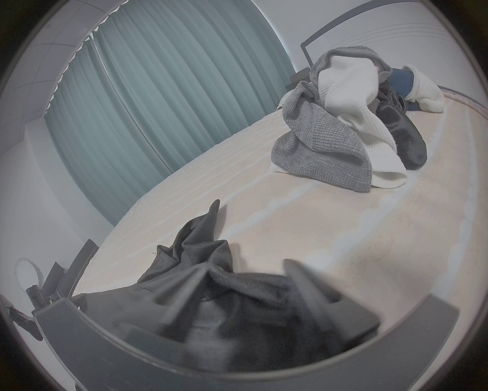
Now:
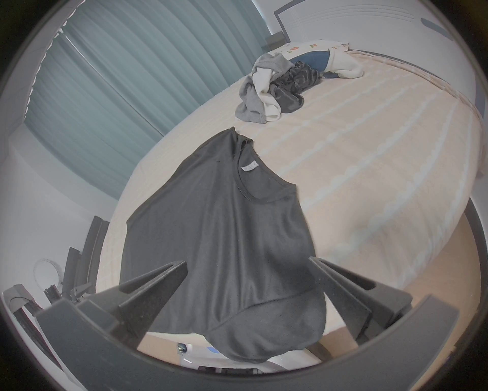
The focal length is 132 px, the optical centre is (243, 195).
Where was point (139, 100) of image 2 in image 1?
[152, 129]
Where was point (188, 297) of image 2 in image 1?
out of view
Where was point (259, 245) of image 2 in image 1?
out of view
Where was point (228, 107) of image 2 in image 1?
[251, 145]
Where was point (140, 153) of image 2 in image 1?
[145, 186]
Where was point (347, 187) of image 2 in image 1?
out of view
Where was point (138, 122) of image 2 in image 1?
[149, 152]
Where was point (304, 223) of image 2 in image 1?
out of view
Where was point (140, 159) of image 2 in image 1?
[145, 192]
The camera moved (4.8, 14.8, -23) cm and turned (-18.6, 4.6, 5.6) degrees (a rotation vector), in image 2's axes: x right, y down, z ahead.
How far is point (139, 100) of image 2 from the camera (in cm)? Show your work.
Same point in image 1: (152, 129)
Lens distortion: too large to triangulate
Estimated depth ≈ 100.5 cm
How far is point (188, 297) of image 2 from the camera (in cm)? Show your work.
Same point in image 1: out of view, so can't triangulate
Estimated depth ≈ 17.8 cm
